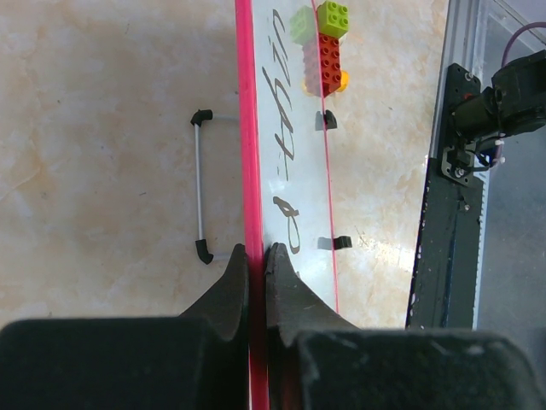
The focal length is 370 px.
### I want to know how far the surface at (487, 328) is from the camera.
Close to 54.2 cm.

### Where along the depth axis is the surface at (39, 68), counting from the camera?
Depth: 32.4 cm.

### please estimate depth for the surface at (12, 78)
I'd estimate 31.3 cm.

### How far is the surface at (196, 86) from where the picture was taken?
About 39.3 cm from the camera.

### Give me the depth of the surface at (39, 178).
It's roughly 31.2 cm from the lens.

